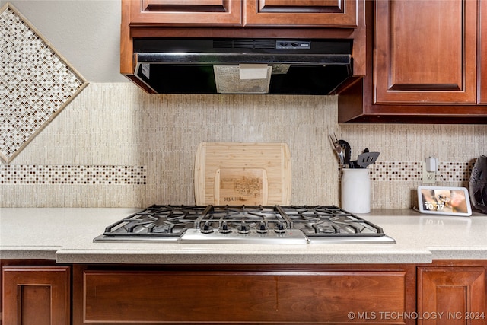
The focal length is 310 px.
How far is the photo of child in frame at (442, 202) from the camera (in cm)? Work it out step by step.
Endpoints: (421, 200), (469, 202)
True size ≈ 22.5 cm
Size in pixels = sqrt((469 - 421)^2 + (202 - 200)^2) = 48 px
Distance = focal length * true size / size in pixels = 310 * 22.5 / 48 = 145.3 cm
